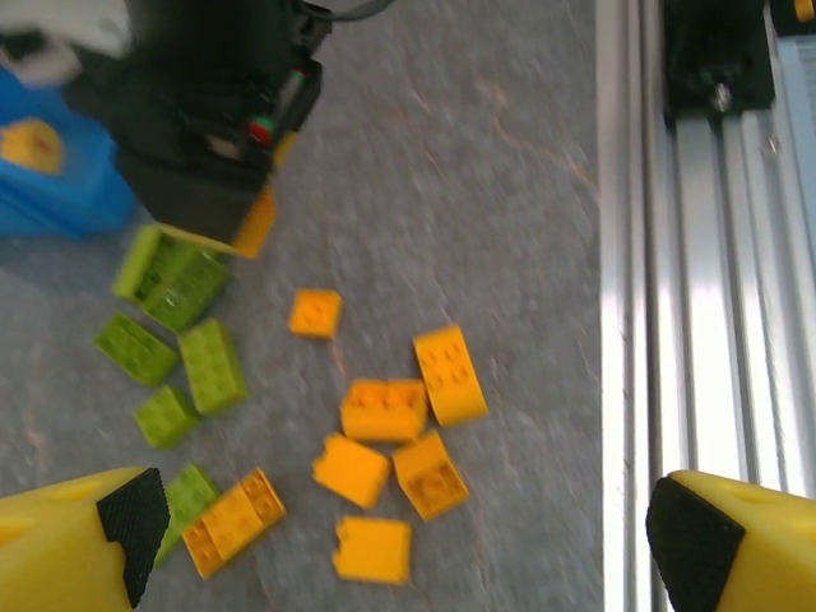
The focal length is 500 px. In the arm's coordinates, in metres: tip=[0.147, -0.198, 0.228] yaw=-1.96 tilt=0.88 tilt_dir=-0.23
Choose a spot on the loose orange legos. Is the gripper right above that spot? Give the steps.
Loose orange legos: pixel (383, 411)
Where the gripper would land: (486, 516)
Gap right in the image ≈ -0.057 m
Gap up in the image ≈ 0.059 m
Image right, in the arm's axes = (cos(yaw), sin(yaw)) = (cos(-1.96), sin(-1.96)) = (-0.379, -0.925)
Image up, in the arm's axes = (-sin(yaw), cos(yaw)) = (0.925, -0.379)
Move = gap right × image right + gap up × image up = -0.057 × (-0.379, -0.925) + 0.059 × (0.925, -0.379) = (0.076, 0.030) m
New position = tip + move = (0.147, -0.198) + (0.076, 0.030) = (0.223, -0.168) m
Distance to move = √(0.076² + 0.030²) = 0.082 m
Lined up (within 0.02 m)? 0.082 ≥ 0.02, so no
